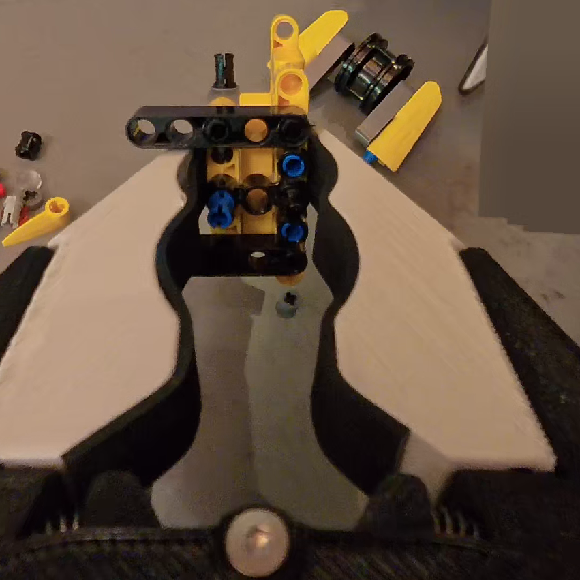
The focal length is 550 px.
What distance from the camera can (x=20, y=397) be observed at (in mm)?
72

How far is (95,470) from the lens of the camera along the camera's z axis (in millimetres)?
67

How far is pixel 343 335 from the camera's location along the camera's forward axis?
81 mm

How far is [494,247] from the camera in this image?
229 mm

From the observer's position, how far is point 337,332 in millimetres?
81

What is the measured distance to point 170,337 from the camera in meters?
0.079

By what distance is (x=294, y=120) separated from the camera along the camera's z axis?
11.2 cm

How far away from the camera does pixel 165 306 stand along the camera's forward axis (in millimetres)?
84
